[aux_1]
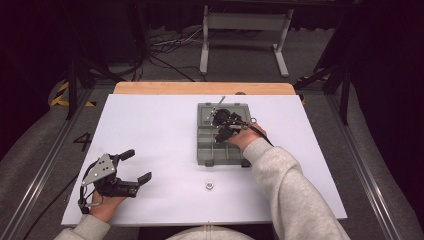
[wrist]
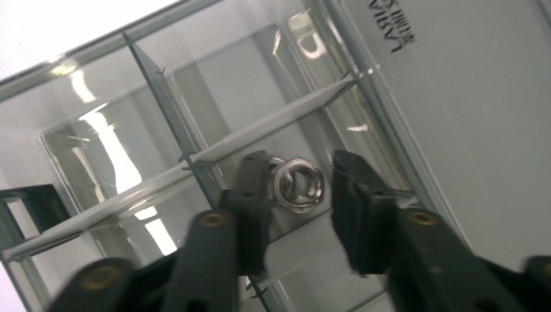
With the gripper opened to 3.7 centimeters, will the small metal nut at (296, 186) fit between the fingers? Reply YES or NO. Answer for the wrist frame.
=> YES
